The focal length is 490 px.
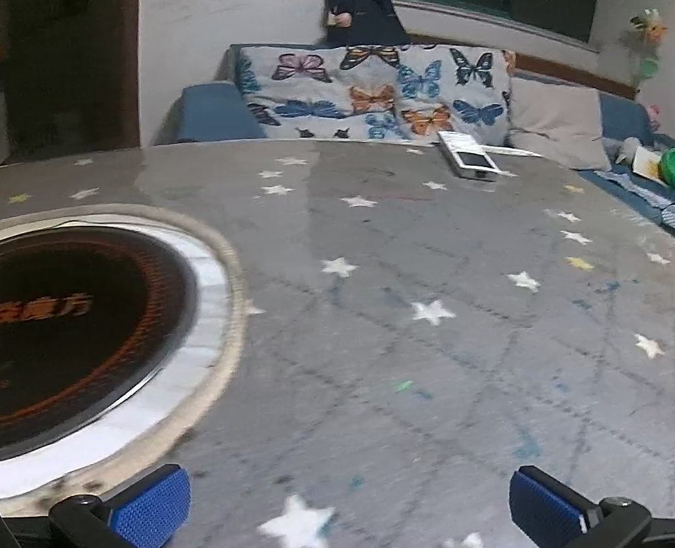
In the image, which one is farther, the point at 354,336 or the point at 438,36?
the point at 438,36

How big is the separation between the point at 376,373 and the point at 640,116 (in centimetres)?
315.6

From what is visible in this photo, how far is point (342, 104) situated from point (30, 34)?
2577 millimetres

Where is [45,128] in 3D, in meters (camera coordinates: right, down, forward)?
(-2.085, -1.127, 3.030)

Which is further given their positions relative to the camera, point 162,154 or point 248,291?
point 162,154

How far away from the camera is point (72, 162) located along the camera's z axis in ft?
1.661

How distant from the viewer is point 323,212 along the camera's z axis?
39.4cm

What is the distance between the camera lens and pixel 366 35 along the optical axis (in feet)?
6.204

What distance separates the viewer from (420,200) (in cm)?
44.0

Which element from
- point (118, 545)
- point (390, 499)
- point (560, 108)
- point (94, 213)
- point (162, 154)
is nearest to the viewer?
point (118, 545)

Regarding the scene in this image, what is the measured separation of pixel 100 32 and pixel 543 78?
282.6 cm

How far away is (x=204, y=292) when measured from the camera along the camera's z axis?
0.289 m

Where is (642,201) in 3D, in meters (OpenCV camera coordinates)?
(1.328, -0.366, 1.878)

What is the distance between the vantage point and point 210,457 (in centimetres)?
17.7

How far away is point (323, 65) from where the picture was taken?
1.825 m

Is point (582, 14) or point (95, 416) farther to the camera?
point (582, 14)

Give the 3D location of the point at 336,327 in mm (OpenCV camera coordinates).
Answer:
(0, 28, 259)

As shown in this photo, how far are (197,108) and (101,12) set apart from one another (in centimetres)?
234.1

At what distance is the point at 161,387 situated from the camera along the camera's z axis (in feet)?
0.699

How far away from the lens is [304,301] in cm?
27.7

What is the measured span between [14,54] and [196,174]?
3462 mm

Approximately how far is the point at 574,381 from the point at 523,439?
2.35 inches

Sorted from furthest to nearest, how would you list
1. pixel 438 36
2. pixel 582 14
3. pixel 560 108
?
pixel 582 14 → pixel 438 36 → pixel 560 108
